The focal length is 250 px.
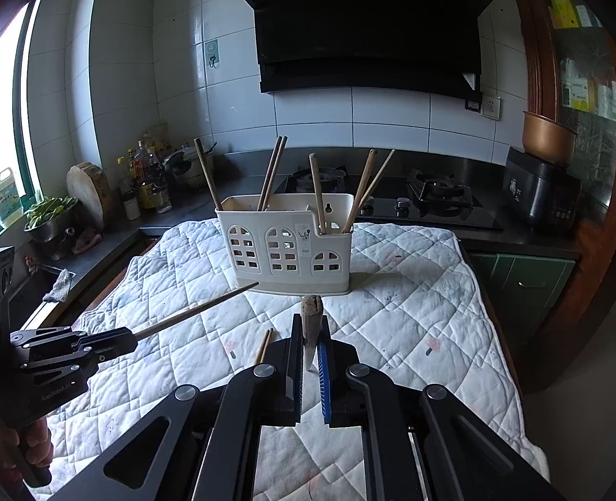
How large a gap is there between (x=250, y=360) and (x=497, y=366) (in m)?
0.336

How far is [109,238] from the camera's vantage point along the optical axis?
71.7 centimetres

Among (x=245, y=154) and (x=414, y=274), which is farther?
(x=245, y=154)

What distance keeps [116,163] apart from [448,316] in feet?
4.204

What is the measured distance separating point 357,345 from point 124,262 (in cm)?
80.0

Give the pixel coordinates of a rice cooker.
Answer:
(540,190)

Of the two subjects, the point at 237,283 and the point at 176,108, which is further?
the point at 176,108

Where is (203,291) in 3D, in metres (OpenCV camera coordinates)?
(-0.185, 0.072, 0.417)

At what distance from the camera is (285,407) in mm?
64

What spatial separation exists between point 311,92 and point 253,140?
35.1 centimetres

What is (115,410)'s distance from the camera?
20.7 centimetres

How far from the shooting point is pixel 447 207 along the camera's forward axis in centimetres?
72.7

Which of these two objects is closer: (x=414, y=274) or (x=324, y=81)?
(x=414, y=274)

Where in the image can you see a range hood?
(368,35)

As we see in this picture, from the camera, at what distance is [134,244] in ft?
2.438

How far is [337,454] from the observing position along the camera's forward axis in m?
0.188

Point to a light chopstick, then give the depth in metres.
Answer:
(310,325), 0.107 metres

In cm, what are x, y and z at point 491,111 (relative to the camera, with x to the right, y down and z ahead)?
(80.7, -62.4, 75.9)

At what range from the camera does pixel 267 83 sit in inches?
33.96

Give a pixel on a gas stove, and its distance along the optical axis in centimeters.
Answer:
[426, 202], 75.3 centimeters

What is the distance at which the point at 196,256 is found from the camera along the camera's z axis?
1.715 feet
